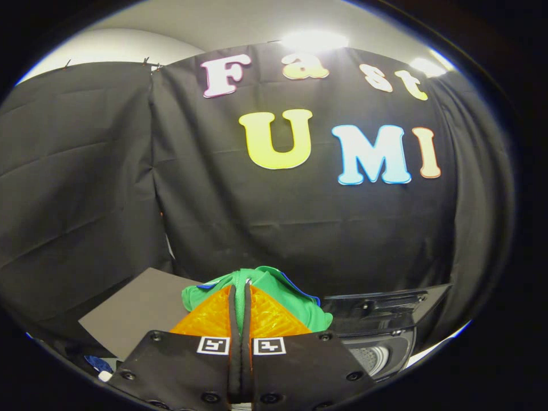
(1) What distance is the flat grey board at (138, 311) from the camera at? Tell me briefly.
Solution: Close to 0.244 meters.
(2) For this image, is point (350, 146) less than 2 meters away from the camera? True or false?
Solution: True
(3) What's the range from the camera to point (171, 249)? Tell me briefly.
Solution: Point (171, 249) sits about 0.834 meters away.
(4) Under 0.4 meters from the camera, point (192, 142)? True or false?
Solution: False
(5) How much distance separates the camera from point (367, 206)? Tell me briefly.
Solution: That's 0.760 meters.
